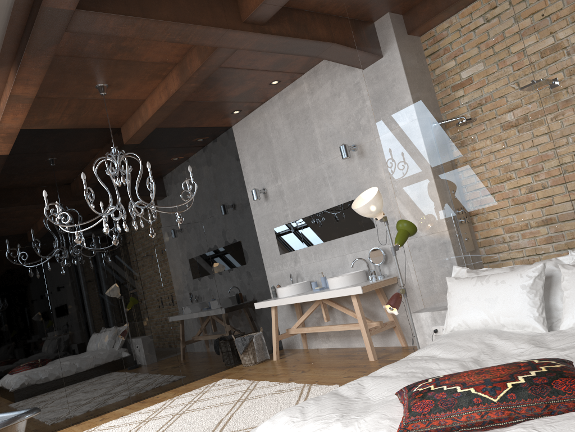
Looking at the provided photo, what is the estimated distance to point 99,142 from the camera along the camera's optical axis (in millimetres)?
6242

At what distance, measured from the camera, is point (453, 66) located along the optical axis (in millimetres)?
3838

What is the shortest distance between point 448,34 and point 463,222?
146 cm

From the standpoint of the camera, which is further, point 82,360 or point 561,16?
point 82,360

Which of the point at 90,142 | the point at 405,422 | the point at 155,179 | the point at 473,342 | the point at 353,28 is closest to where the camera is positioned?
the point at 405,422

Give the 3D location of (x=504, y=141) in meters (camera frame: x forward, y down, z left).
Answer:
(3.60, -0.54, -1.57)

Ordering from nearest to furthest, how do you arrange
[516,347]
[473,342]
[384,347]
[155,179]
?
[516,347]
[473,342]
[384,347]
[155,179]

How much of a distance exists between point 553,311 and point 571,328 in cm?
32

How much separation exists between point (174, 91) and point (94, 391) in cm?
342

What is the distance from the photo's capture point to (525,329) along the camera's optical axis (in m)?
3.00

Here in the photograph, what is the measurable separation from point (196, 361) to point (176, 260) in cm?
131

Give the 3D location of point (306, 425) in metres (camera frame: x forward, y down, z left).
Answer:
(2.28, 0.96, -0.09)

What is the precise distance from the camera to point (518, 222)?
359 centimetres

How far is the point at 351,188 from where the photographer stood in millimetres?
5718

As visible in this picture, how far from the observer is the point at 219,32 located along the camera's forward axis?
401 centimetres

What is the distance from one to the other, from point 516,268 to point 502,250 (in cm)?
36

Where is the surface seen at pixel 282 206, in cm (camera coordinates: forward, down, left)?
(677, -13, 7)

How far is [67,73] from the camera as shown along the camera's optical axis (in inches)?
185

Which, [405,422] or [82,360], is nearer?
[405,422]

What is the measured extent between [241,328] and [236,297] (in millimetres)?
434

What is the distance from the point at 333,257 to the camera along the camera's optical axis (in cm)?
609

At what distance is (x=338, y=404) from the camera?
7.96 ft
